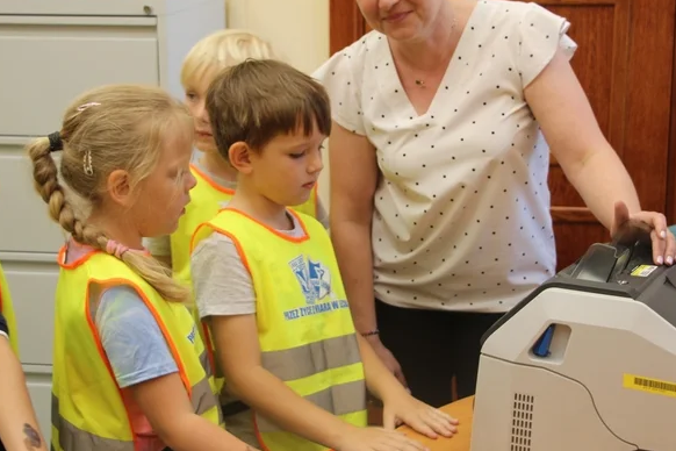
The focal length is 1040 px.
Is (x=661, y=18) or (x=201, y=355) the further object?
(x=661, y=18)

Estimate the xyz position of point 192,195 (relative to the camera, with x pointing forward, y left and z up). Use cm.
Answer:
(193, 27, 6)

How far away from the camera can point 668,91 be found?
2988mm

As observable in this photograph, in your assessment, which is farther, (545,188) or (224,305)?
(545,188)

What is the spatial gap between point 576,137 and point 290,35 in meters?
1.47

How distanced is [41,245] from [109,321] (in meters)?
1.36

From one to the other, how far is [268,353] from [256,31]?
165 centimetres

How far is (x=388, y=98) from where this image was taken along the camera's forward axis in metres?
1.93

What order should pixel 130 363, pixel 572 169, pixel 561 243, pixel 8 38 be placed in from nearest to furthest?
pixel 130 363, pixel 572 169, pixel 8 38, pixel 561 243

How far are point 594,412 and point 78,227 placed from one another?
0.78 m

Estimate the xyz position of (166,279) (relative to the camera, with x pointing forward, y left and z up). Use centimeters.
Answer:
(154, 25, -8)

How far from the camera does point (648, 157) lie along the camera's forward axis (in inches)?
119

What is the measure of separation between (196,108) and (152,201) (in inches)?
18.8

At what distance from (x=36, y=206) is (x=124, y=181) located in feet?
4.17

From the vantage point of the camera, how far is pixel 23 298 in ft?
9.14

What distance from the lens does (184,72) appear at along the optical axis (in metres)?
2.05

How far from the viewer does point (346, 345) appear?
1773mm

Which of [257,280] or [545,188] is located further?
[545,188]

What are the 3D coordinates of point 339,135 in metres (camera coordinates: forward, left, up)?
(1.99, 0.00, 0.17)

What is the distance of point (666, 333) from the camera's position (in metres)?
1.27

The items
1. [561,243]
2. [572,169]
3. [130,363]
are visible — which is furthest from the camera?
[561,243]

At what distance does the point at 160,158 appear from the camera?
157 centimetres

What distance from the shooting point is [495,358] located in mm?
1359
